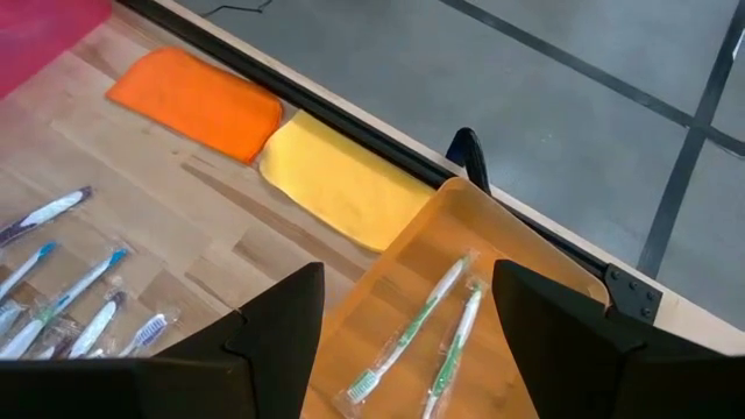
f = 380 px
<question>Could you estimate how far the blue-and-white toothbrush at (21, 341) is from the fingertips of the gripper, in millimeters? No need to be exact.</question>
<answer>Around 421 millimeters</answer>
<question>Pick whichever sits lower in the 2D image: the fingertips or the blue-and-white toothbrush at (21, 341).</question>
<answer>The blue-and-white toothbrush at (21, 341)</answer>
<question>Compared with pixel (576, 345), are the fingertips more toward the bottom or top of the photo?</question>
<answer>Top</answer>
